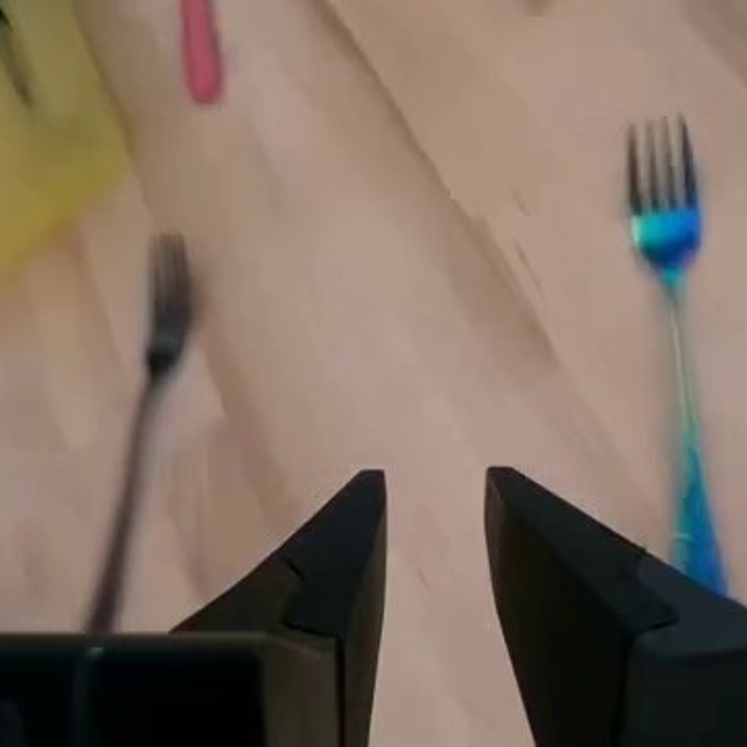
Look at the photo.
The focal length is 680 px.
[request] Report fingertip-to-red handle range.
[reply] 0.343m.
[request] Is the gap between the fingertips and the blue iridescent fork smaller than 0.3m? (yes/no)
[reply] Yes.
